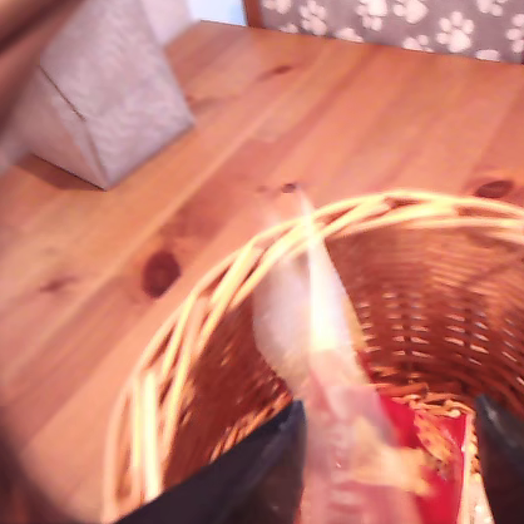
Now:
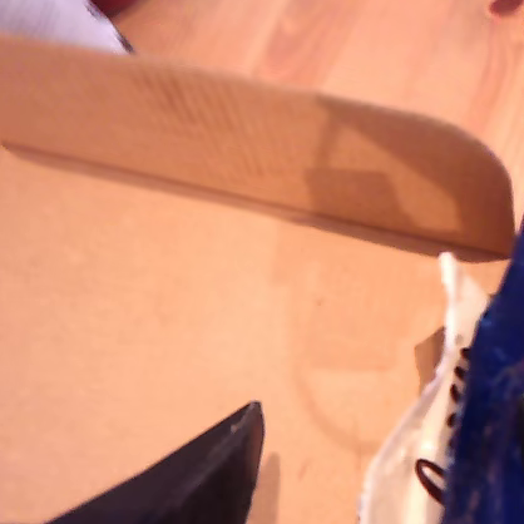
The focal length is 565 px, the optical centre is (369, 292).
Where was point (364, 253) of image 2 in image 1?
out of view
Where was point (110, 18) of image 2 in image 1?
out of view
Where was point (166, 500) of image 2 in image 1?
on the gripper
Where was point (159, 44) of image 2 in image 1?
out of view
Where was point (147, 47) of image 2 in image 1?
out of view
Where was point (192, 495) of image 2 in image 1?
on the gripper
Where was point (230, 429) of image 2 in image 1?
on the gripper
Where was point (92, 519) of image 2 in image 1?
on the gripper
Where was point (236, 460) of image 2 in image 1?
on the gripper
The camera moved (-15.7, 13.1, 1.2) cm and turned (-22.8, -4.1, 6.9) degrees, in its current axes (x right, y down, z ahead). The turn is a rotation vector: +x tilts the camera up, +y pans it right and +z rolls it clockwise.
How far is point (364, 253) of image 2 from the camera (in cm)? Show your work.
Same point in image 1: out of view, so can't triangulate
Depth by eye ~ 26.8 cm
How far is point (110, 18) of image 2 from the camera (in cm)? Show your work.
Same point in image 1: out of view, so can't triangulate
Depth by eye ~ 35.6 cm
